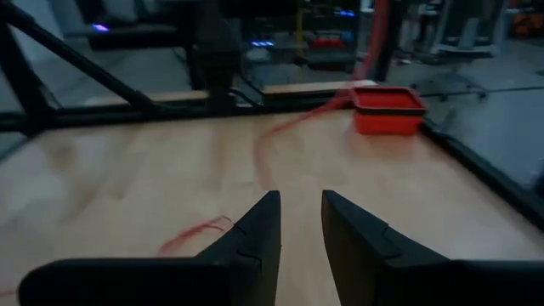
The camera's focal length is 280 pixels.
1. 700 millimetres forward along the gripper axis — would that still leave it short of the red tray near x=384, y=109? Return a boolean.
false
2. With respect to the gripper, is the red tray located on the left or on the right?
right
